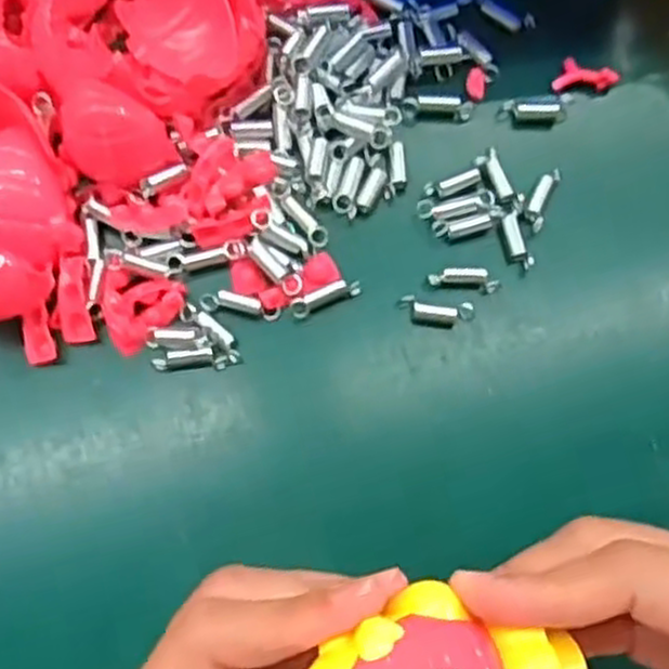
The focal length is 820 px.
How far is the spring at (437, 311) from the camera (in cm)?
29.8
